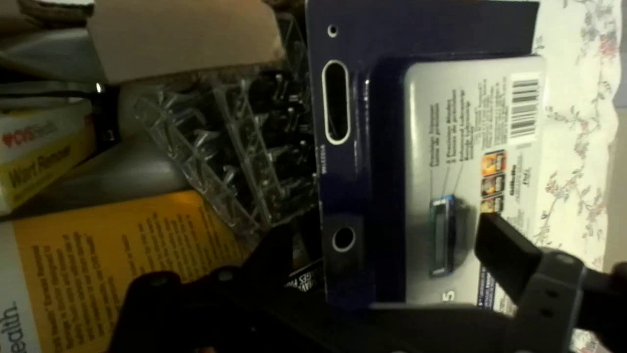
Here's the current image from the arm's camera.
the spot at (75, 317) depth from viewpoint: 12 centimeters.
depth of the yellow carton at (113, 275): 12 centimeters.
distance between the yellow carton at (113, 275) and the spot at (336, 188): 8 centimeters.
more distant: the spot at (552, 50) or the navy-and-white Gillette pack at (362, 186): The spot at (552, 50).
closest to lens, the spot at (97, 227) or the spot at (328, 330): The spot at (328, 330).
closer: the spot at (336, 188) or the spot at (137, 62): The spot at (137, 62).
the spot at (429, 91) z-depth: 13 centimeters.
